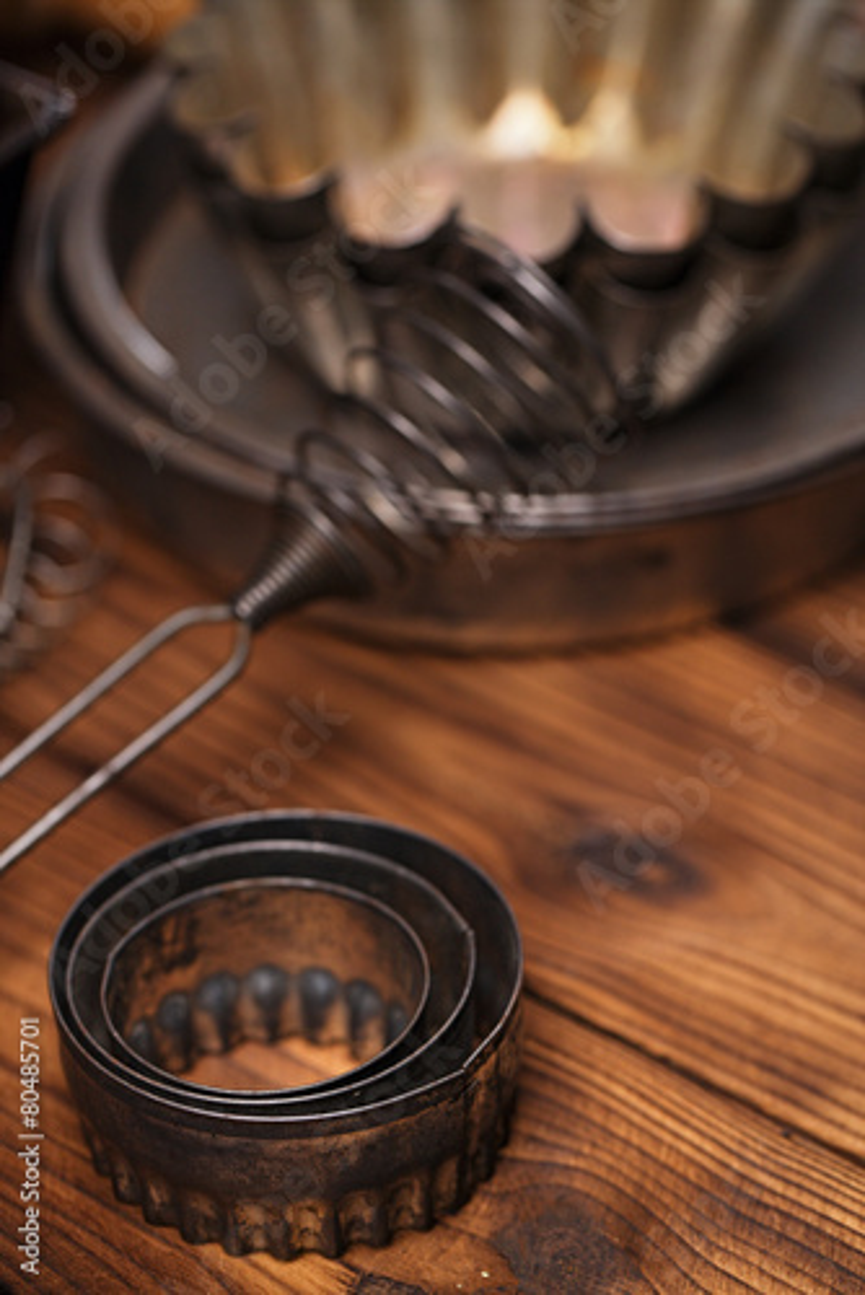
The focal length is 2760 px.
Operator: distance from camera to the metal cookie cutter at (278, 980) (cm)? Tell me briefly.
Robot: The camera sees the metal cookie cutter at (278, 980) at a depth of 46.4 centimeters.
Operator: How wide should I open the fingers to get around the metal cookie cutter at (278, 980) (cm)? Tell me briefly.
Robot: The width across the metal cookie cutter at (278, 980) works out to 7.4 centimeters.
